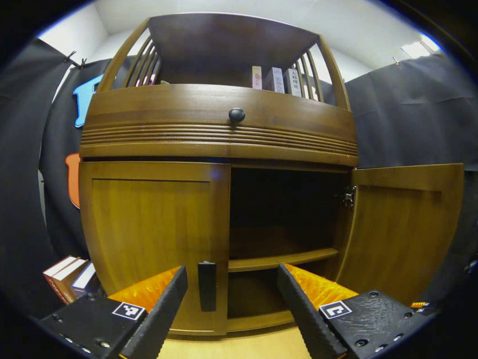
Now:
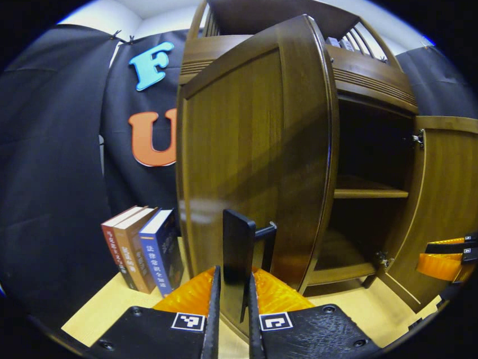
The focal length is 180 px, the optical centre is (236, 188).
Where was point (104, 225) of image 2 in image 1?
[45, 273]
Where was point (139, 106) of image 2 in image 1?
[75, 144]
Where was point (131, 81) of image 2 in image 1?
[71, 114]
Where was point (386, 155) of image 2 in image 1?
[315, 207]
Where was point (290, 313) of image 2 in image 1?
on the gripper
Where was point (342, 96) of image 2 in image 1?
[251, 159]
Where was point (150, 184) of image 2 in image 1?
hidden
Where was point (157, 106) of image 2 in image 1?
hidden
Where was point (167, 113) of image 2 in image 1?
hidden
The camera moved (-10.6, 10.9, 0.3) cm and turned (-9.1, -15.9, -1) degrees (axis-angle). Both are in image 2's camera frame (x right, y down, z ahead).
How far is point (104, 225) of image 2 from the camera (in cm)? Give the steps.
Same point in image 1: (45, 273)
Lens distortion: too large to triangulate
Depth ≈ 34.6 cm
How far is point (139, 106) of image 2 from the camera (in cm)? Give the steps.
Same point in image 1: (75, 144)
Lens distortion: too large to triangulate
Depth ≈ 73.0 cm
